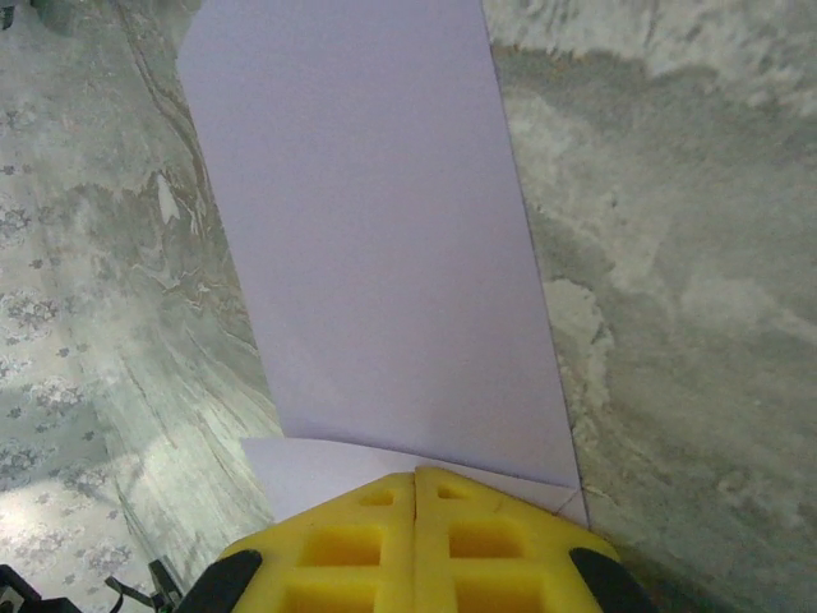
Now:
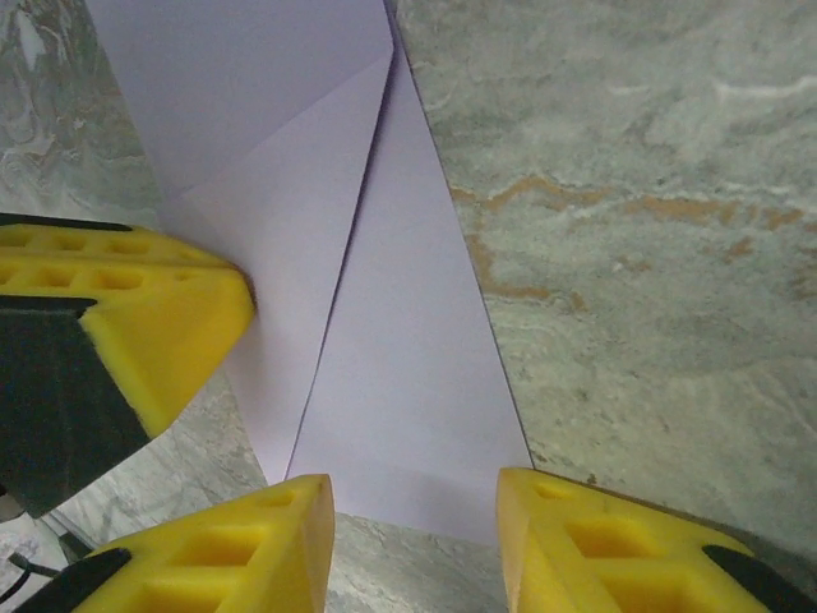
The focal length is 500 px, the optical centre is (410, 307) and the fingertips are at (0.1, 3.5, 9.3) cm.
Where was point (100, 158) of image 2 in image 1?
[220, 326]
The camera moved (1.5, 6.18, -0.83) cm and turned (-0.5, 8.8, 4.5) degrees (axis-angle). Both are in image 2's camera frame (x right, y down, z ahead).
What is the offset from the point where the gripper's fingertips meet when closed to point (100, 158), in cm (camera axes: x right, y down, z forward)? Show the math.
In image 1: (220, 326)
Lens distortion: small
Corrected for the turn = (220, 326) rotated by (0.5, -8.8, -4.5) degrees = (128, 342)
Disparity in y = 342 - 158 = 184 px
Pixels from centre = 342 - 307 = 35 px
Depth = (focal length × move down - pixels from centre × move ahead) / disparity = (500 × 6.18 - 35 × (-0.83)) / 184 = (3090 - (-29.05)) / 184 = 3119.05 / 184 = 17.0 cm
Right of the camera ≈ -10.7 cm
Down from the camera ≈ -5.1 cm
Offset = (right, down, depth) - fingertips = (-10.7, -5.1, 17.0) - (0.1, 3.5, 9.3) = (-10.8, -8.6, 7.7) cm
Between the fingers? no
